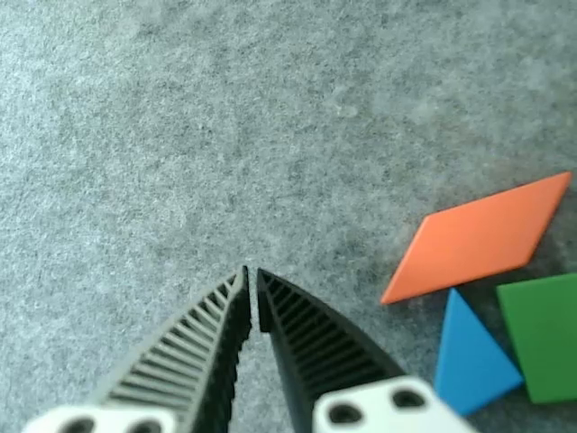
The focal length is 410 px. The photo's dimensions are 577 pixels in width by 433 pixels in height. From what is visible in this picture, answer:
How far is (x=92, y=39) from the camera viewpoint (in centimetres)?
23.1

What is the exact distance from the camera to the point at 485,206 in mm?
134

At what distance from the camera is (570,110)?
0.485 ft

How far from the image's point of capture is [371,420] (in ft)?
0.225

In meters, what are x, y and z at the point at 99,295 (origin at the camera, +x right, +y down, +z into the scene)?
(-0.089, 0.034, 0.191)

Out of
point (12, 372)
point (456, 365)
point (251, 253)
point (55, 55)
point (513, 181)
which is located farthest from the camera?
point (55, 55)

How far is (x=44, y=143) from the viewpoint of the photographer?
0.741 ft

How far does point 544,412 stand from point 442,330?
3.8cm

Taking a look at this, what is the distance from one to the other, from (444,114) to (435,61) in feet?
0.077

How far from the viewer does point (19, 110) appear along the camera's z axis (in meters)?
0.238

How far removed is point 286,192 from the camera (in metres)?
0.172

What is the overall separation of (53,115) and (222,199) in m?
0.123

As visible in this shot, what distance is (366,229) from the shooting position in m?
0.159

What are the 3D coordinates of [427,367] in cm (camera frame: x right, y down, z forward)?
(4.8, 5.0, 14.1)

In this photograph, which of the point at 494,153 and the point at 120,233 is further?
the point at 120,233

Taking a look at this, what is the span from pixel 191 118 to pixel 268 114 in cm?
4.0

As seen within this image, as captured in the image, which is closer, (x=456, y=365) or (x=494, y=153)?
(x=456, y=365)

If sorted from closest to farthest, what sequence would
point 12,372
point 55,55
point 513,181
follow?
point 513,181 < point 12,372 < point 55,55

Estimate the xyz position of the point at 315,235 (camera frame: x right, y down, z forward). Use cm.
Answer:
(1.1, 0.5, 16.4)

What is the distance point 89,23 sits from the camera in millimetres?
235

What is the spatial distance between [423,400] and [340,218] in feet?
0.313

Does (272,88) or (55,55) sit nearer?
(272,88)

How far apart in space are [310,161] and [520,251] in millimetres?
85
